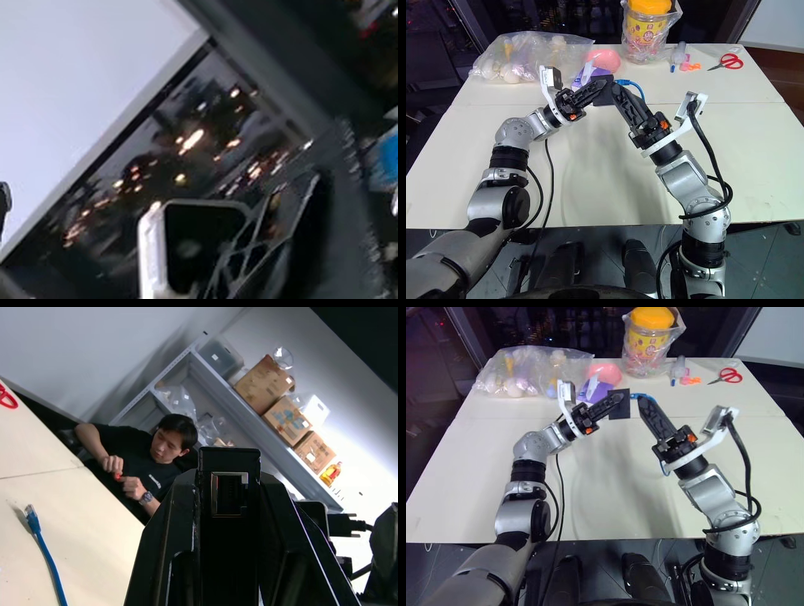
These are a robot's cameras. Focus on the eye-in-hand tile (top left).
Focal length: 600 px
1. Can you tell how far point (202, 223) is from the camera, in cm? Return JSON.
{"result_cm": 24}
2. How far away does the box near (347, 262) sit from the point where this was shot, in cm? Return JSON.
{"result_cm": 14}
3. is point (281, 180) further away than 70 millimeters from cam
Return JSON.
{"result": true}
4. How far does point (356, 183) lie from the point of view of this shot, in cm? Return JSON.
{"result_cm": 14}
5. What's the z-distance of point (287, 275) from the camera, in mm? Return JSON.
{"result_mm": 151}
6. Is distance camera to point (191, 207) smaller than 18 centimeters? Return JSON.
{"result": false}
